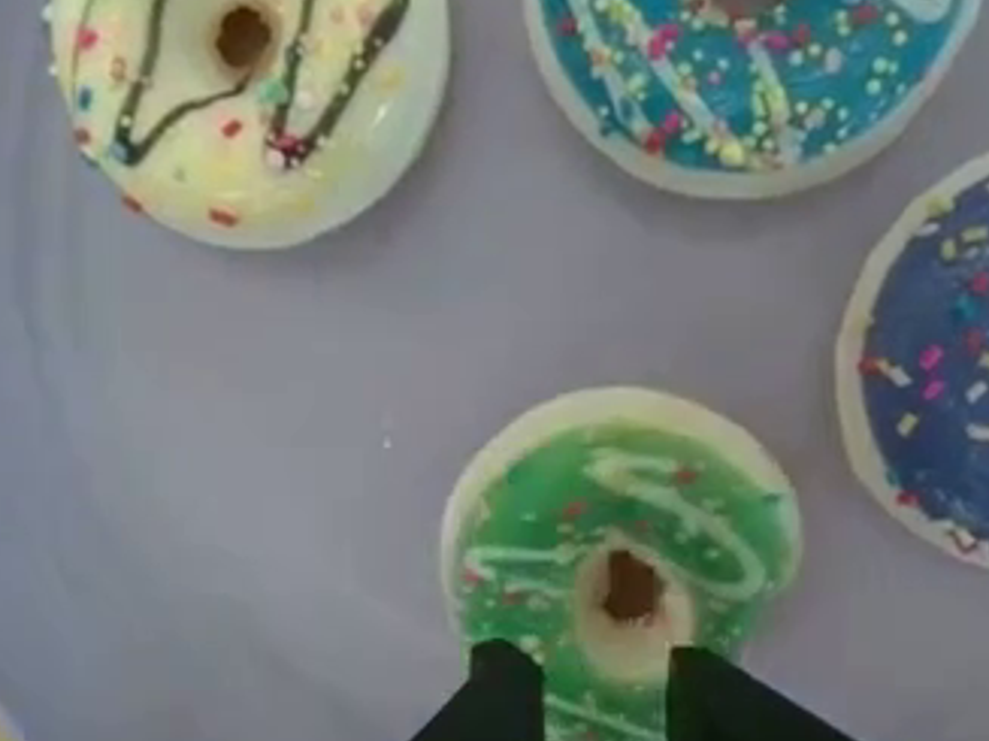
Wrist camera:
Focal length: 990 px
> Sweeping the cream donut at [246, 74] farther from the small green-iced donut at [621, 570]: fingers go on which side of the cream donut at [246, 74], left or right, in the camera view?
right
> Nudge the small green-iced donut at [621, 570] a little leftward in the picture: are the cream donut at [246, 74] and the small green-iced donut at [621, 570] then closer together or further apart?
closer together
